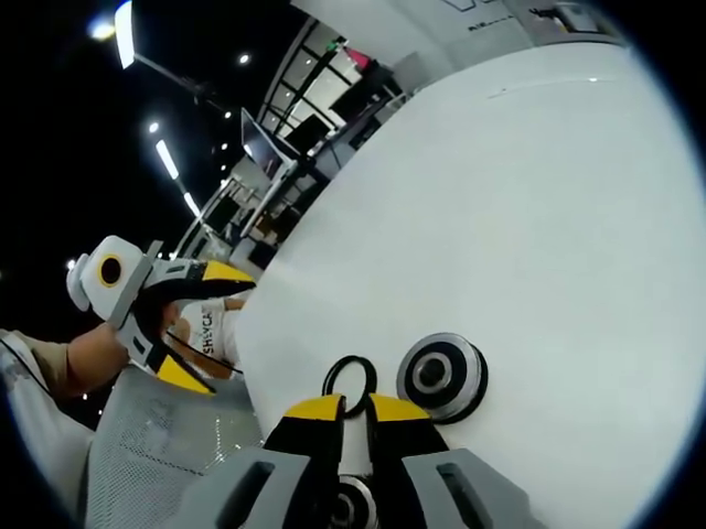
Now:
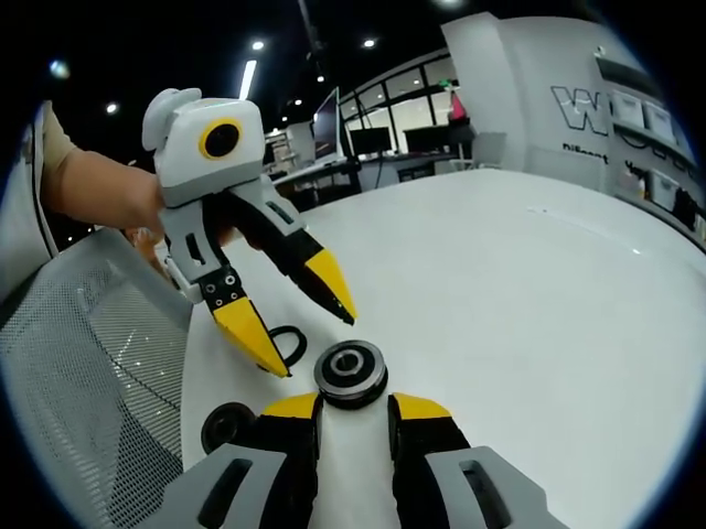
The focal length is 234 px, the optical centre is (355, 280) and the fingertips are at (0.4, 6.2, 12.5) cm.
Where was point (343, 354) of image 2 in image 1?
[422, 364]
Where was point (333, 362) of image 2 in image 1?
[416, 379]
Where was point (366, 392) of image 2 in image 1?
[471, 399]
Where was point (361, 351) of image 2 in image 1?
[441, 349]
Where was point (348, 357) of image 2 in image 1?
[429, 366]
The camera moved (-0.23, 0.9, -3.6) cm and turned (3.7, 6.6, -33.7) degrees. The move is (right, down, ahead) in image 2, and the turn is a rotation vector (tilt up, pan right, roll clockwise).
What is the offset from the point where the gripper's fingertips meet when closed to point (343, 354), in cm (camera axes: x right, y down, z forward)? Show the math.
In image 1: (422, 364)
Lens distortion: too large to triangulate
Depth ~ 13.6 cm
Right of the camera ~ -0.7 cm
Down from the camera ~ 4.5 cm
Offset = (right, down, depth) - fingertips = (-0.7, 4.5, 13.6) - (0.4, 6.2, 12.5) = (-1.1, -1.7, 1.1) cm
Between the fingers? maybe
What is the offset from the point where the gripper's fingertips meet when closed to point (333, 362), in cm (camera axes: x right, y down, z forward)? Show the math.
In image 1: (416, 379)
Lens distortion: too large to triangulate
Depth ~ 13.2 cm
Right of the camera ~ -1.3 cm
Down from the camera ~ 4.8 cm
Offset = (right, down, depth) - fingertips = (-1.3, 4.8, 13.2) - (0.4, 6.2, 12.5) = (-1.7, -1.4, 0.7) cm
Between the fingers? maybe
